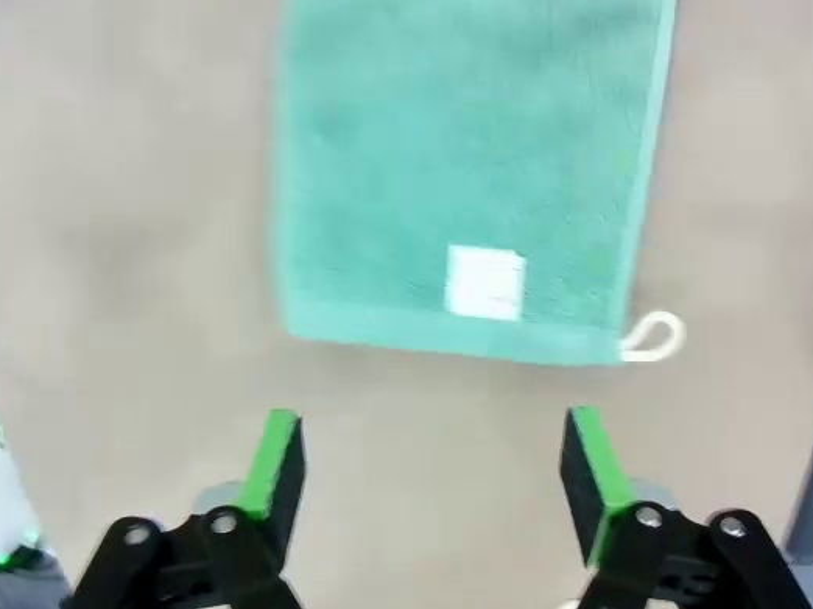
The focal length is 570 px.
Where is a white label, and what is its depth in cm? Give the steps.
Pixel: (483, 274)
Opposite edges: (448, 279), (522, 286)
Size in the image = sqrt((522 - 448)^2 + (286 - 279)^2) = 74 px
Real size ≈ 3.7 cm
Distance from the camera = focal length * real size / size in the image = 570 * 3.7 / 74 = 28.5 cm
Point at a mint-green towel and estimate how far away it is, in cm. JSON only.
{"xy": [472, 67], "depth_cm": 24.5}
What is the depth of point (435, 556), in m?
0.338
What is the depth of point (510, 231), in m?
0.266
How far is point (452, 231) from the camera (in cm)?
27.0
